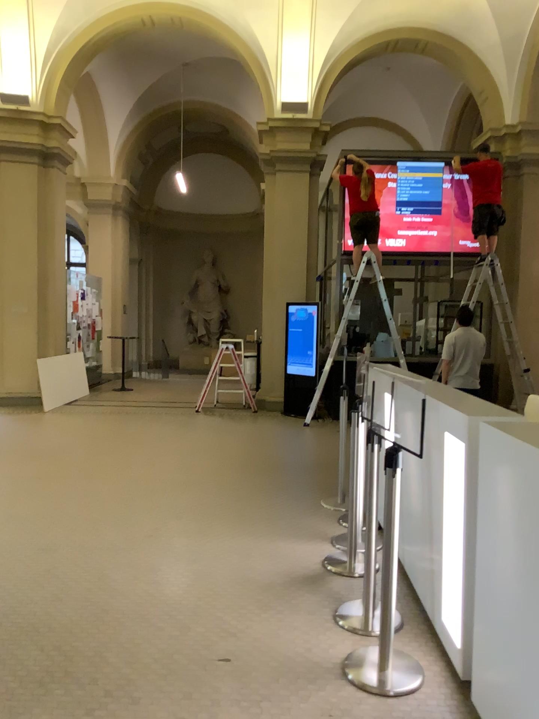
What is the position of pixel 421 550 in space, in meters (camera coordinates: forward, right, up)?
(3.05, 0.77, -0.99)

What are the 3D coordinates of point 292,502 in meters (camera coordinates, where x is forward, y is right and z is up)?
(4.86, 0.17, -1.19)

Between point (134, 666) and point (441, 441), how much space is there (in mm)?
1678

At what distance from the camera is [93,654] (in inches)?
104

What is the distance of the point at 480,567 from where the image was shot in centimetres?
217

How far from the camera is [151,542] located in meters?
3.95

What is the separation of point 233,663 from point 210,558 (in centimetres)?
111

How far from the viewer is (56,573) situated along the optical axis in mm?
3475

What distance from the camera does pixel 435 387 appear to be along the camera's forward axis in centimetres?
282

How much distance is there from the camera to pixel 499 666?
6.57 feet

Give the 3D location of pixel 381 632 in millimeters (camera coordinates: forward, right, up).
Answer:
(2471, 464, -1144)

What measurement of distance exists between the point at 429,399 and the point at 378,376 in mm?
292

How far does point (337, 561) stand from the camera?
3.54m

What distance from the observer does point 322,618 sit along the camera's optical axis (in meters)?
3.02

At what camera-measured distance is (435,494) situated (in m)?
2.82
